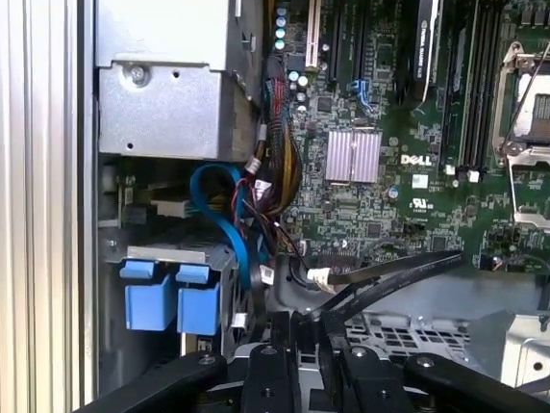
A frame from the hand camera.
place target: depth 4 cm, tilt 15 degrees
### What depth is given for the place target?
4 cm

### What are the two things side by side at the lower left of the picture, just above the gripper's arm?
They are two blue plastic pieces that look like drive bay handles or latches.

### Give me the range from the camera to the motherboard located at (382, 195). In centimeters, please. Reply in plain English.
The camera depth at the motherboard located at (382, 195) is 33.1 cm.

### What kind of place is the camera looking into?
It is looking into the inside of an opened computer case.

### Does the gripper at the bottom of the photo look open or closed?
It looks closed, or nearly so

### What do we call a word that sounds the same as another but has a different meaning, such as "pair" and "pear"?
A word like that is called a homophone.

